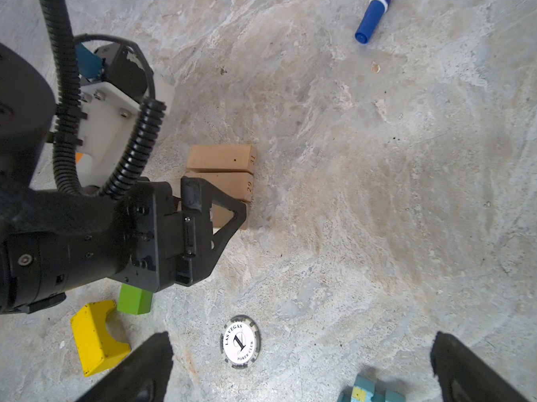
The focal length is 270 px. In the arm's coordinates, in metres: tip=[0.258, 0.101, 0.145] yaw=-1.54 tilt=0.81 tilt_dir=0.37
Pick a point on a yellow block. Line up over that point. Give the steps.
Yellow block: pixel (103, 352)
Going straight down, the gripper lands at: (352, 309)
Gap right in the image ≈ -0.232 m
Gap up in the image ≈ -0.038 m
Image right, in the arm's axes = (cos(yaw), sin(yaw)) = (cos(-1.54), sin(-1.54)) = (0.031, -1.000)
Image up, in the arm's axes = (-sin(yaw), cos(yaw)) = (1.000, 0.031)
Move = gap right × image right + gap up × image up = -0.232 × (0.031, -1.000) + (-0.038) × (1.000, 0.031) = (-0.045, 0.231) m
New position = tip + move = (0.258, 0.101) + (-0.045, 0.231) = (0.213, 0.332) m
Length of the move = √((-0.045)² + 0.231²) = 0.235 m
Lined up before moving (within 0.02 m)? 0.235 ≥ 0.02, so no
